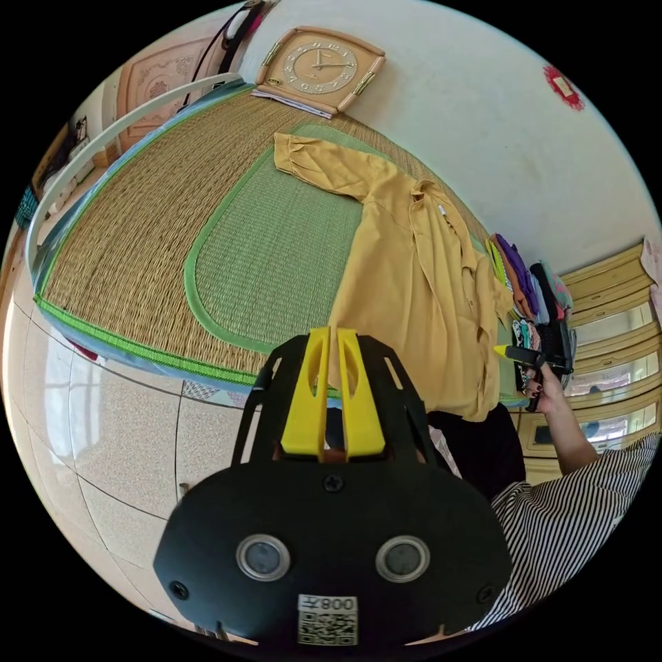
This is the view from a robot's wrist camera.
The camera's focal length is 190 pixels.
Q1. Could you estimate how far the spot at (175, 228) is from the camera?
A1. It's roughly 7.2 inches from the lens.

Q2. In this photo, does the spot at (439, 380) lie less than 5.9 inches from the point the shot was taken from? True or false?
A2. False.

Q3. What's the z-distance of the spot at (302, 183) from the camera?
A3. Somewhere near 11.4 inches.

